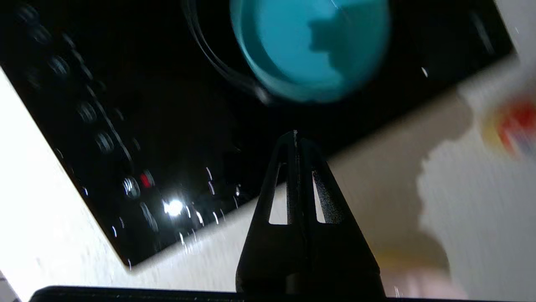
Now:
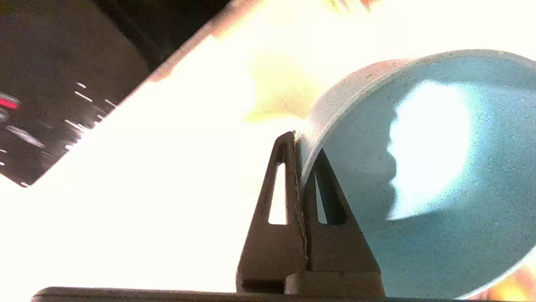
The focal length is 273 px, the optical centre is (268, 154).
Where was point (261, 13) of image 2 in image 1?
[418, 133]
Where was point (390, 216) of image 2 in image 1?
out of view
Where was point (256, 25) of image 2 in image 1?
[410, 145]
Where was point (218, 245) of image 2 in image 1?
out of view
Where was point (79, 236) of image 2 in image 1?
out of view
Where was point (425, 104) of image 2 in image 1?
out of view
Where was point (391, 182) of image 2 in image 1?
out of view
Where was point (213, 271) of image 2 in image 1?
out of view
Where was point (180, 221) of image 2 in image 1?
out of view
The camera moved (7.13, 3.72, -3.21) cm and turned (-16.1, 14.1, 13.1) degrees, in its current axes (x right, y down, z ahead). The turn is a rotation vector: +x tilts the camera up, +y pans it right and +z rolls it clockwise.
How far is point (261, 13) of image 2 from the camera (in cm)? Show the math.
Match in image 1: (418, 133)
Lens distortion: small
With the camera's turn undone = (418, 133) rotated by (16.1, -14.1, -13.1) degrees = (331, 32)
Shift in x = 331 - 261 = 70 px
Pixels from centre = 331 - 268 = 63 px
Depth = (focal length * move right - pixels from centre * move ahead) / shift = (273 * 7.13 - 63 * (-3.21)) / 70 = (1946.49 - (-202.23)) / 70 = 2148.72 / 70 = 30.7 cm
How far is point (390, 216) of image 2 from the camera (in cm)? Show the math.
Match in image 1: out of view, so can't triangulate
Estimated depth ≈ 16.3 cm
